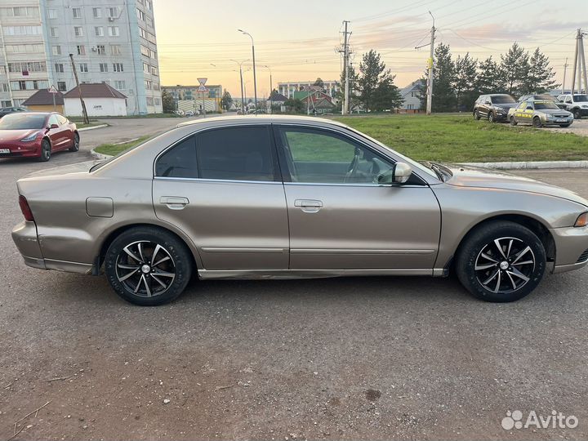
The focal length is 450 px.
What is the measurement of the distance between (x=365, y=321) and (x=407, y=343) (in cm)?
43

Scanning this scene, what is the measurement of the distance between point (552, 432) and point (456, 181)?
7.02 feet

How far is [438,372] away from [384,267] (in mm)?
1135

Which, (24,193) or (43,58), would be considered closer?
(24,193)

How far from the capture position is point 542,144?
1360cm

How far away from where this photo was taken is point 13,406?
103 inches

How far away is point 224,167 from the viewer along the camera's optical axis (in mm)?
3801

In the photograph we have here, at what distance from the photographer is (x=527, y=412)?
2523mm

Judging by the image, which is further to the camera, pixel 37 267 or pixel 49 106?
pixel 49 106

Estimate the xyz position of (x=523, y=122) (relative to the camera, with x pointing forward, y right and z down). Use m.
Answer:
(23.14, 11.87, -5.10)

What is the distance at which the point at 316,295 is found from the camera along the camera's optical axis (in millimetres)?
4074

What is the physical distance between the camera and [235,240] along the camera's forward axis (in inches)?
147

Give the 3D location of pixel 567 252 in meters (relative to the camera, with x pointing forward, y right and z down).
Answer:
(3.81, 2.33, 0.28)

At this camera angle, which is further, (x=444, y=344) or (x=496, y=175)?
(x=496, y=175)

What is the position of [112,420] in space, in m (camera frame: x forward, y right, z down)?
(2.48, -1.01, 1.12)

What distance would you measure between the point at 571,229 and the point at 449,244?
3.48 ft

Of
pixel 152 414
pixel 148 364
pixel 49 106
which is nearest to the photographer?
pixel 152 414

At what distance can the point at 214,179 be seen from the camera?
3750mm

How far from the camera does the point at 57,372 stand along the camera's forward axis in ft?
9.62

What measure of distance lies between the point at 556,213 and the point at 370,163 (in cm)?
162

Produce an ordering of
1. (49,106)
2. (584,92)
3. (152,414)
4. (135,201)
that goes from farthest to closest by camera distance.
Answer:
(49,106), (584,92), (135,201), (152,414)

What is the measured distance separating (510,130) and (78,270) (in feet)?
61.9

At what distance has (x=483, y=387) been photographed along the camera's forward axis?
2.74 metres
